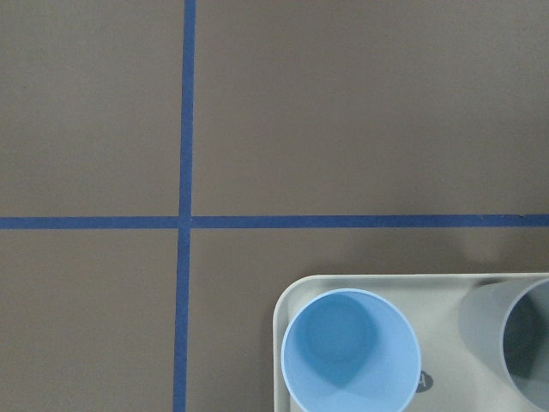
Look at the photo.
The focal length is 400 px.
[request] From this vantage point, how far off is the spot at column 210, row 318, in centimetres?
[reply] Roughly 31.1 centimeters
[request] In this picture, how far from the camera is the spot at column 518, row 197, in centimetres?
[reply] Roughly 31.2 centimeters
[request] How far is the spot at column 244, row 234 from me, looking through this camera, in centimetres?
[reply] Roughly 31.8 centimeters
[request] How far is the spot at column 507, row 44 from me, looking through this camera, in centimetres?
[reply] Roughly 33.0 centimeters
